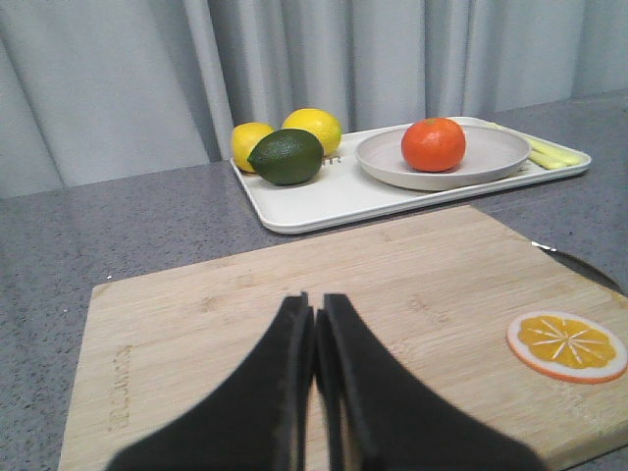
Input: Find the real distance, not the image one, between pixel (x=280, y=302) and the orange located at (x=432, y=144). [mm] Answer in JSON.
Output: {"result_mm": 285}
Input: Give me the range from the camera to the orange located at (x=432, y=144). [mm] Answer in JSON.
Output: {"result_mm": 526}
Input: Of the tray located at (x=325, y=202) and pixel (x=280, y=302), which has the smaller depth? Answer in JSON.
Output: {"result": "pixel (x=280, y=302)"}
Input: What's the distance from my viewpoint to the plate located at (x=492, y=157) (mm)? Answer in JSON.
Output: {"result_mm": 591}
Input: am i right that pixel (x=375, y=303) is further from camera than pixel (x=331, y=184)
Answer in JSON.
Output: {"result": false}
Input: which of pixel (x=31, y=177) and pixel (x=240, y=321) does the camera see from farther away
Answer in JSON.
Output: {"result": "pixel (x=31, y=177)"}
Input: Distance of pixel (x=189, y=312) from camera < 160mm? Answer in JSON.
Output: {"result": false}
